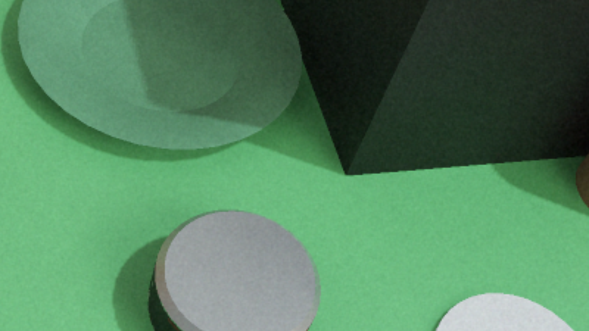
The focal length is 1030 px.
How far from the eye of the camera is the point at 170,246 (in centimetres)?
51.6

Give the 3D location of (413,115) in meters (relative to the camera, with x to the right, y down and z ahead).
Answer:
(0.067, -0.029, 0.586)

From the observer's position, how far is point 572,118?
2.090 ft

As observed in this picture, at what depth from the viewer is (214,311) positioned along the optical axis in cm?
49.9

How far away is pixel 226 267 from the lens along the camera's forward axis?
0.516 metres

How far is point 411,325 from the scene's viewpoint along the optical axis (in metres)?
0.565

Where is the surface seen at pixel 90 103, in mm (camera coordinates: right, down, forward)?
(-116, -35, 588)

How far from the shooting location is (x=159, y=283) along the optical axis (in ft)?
1.654

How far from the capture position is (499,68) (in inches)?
22.52

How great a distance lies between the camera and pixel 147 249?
0.553m

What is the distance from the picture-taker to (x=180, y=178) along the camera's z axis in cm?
58.7

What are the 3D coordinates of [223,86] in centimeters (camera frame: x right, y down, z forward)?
(-4.4, -4.9, 63.3)
